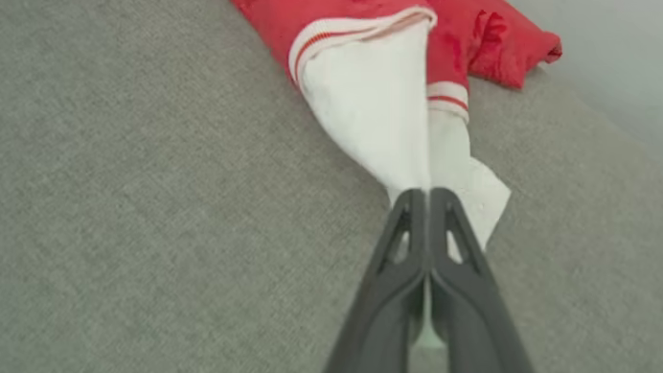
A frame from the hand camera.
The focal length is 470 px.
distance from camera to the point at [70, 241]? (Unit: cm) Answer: 18.5 cm
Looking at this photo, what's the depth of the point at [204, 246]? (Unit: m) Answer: 0.187 m
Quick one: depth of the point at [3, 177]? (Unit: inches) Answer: 7.6 in
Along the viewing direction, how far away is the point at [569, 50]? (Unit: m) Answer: 0.398 m
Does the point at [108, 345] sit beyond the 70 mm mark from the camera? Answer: Yes
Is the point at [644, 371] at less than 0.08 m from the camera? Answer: No
